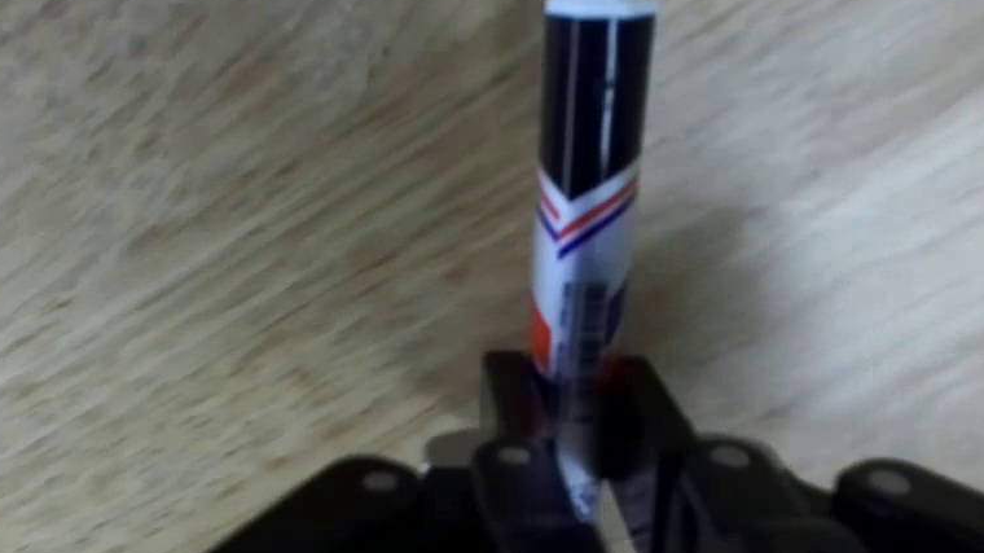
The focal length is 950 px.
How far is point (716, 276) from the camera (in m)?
0.17
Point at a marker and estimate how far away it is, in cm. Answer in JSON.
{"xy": [600, 8], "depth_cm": 12.7}
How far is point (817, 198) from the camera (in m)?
0.16
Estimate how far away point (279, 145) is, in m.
0.16
